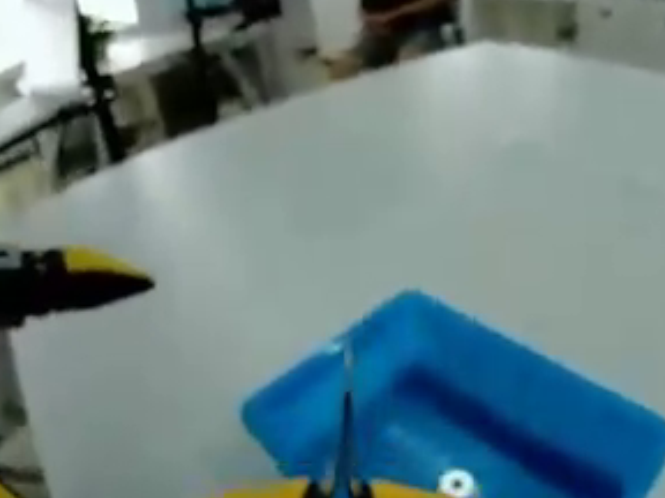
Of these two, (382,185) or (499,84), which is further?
(499,84)

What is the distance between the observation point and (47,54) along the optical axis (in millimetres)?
755

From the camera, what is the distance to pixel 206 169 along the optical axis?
633mm

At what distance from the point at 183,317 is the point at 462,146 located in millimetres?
391

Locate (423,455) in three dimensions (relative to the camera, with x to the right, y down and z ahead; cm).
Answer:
(4.8, 10.9, 24.0)

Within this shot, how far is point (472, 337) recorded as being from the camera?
248 millimetres

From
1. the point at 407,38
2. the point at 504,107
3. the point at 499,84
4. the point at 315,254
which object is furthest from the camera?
the point at 407,38

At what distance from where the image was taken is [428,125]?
656 millimetres

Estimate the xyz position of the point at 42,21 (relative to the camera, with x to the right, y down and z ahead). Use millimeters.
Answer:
(-552, -432, 742)

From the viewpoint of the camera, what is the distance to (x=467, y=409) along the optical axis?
25.7 centimetres

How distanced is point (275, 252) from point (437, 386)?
210 millimetres

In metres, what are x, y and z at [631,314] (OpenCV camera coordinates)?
(0.210, 0.047, 0.297)

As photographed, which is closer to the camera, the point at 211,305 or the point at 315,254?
the point at 211,305

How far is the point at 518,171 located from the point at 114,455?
1.526ft

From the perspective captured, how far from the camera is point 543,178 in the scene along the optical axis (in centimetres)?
48.2

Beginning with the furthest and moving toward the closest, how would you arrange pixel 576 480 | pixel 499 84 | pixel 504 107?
pixel 499 84
pixel 504 107
pixel 576 480

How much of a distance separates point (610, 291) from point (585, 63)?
2.588 ft

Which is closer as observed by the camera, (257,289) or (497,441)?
(497,441)

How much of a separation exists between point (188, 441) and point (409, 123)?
1.761 feet

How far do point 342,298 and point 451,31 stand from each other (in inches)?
90.39

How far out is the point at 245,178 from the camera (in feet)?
1.92

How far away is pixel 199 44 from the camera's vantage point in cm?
175.4

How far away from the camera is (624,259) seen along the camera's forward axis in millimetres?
348
